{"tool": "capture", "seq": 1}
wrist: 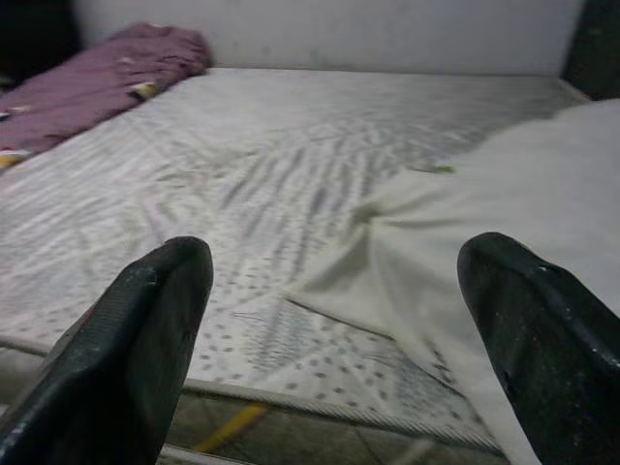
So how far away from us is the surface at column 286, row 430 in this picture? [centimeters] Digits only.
33.7
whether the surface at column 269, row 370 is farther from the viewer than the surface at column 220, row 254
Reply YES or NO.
NO.
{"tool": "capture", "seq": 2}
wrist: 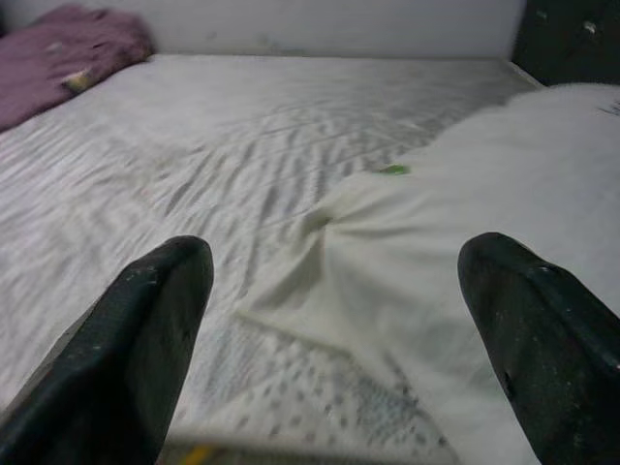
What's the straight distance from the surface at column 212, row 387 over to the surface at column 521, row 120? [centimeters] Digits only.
40.5
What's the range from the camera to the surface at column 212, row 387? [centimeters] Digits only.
34.0
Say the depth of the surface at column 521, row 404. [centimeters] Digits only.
7.6
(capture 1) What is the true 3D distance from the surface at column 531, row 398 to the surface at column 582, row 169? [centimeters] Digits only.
35.3
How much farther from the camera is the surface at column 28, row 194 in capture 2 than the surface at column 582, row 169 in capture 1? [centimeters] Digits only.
26.0
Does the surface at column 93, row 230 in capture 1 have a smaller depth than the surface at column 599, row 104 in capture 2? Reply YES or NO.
NO.
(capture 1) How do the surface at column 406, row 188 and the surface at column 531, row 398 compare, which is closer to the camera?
surface at column 531, row 398
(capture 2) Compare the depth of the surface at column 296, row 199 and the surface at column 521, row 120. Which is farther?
surface at column 296, row 199
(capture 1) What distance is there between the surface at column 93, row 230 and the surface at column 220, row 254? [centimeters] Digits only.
20.7
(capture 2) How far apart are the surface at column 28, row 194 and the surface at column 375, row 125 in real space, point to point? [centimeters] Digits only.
63.9
